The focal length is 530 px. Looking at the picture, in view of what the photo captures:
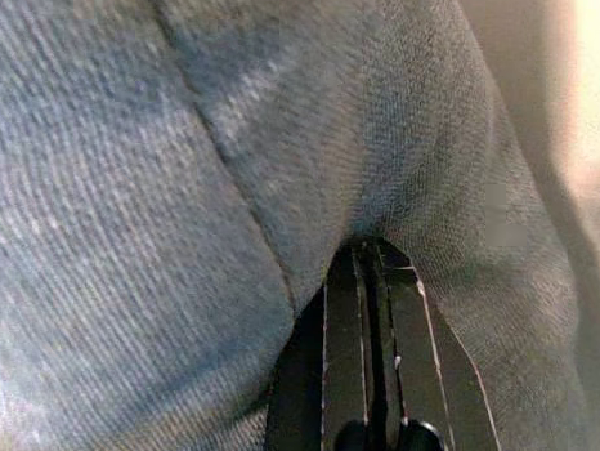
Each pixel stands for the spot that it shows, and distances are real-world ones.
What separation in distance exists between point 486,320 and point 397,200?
3.4 centimetres

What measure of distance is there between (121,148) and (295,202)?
0.075 feet

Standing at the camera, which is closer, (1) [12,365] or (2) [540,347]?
(1) [12,365]

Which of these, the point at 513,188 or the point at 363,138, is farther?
the point at 513,188

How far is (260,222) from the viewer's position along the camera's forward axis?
0.066 meters

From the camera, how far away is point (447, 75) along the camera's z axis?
0.304 ft

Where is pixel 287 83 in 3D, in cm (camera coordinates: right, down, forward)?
(-0.1, -1.7, 6.3)

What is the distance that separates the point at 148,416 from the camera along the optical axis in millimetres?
71

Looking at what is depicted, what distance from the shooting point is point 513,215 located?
0.389 feet

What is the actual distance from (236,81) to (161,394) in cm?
4.1

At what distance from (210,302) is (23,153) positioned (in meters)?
0.027

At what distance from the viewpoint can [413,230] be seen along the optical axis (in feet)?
0.345

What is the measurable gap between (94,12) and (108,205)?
0.020 meters

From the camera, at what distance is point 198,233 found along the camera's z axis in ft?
0.202

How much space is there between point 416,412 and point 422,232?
48 mm

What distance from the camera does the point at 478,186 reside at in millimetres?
110

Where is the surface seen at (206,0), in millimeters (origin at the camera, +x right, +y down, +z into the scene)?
(-10, -25, 57)

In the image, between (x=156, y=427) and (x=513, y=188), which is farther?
(x=513, y=188)

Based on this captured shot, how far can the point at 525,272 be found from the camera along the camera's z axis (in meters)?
0.117

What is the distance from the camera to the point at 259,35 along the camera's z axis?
6.0 centimetres

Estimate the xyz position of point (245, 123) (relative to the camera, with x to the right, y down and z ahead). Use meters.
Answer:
(-0.006, -0.012, 0.061)
